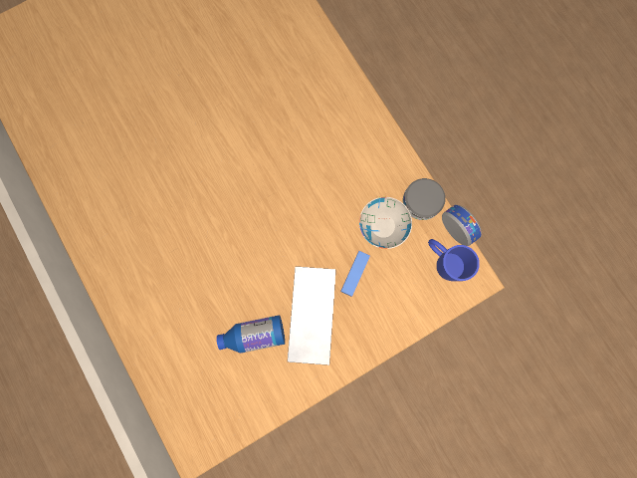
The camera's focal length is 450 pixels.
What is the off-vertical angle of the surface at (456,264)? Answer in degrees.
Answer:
89°
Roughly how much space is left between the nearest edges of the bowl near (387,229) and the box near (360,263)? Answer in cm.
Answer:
2cm
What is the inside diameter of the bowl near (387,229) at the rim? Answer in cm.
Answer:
11cm
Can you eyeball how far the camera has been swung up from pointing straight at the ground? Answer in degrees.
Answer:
9°
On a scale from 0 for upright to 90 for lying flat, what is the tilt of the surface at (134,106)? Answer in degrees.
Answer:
90°
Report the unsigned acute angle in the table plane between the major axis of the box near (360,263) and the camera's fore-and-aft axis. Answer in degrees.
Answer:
26°
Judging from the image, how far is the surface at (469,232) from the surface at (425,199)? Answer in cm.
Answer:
12cm
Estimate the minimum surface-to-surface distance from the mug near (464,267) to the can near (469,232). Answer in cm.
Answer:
1cm
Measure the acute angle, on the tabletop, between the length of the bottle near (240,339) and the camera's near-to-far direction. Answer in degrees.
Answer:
80°
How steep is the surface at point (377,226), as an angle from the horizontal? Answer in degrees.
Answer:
1°
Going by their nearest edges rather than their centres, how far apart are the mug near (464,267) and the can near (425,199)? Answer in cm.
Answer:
5cm
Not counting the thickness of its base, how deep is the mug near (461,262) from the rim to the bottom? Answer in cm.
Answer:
7cm
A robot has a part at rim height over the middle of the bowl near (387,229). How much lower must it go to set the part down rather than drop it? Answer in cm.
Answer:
4cm
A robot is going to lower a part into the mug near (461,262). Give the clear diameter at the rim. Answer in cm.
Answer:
6cm
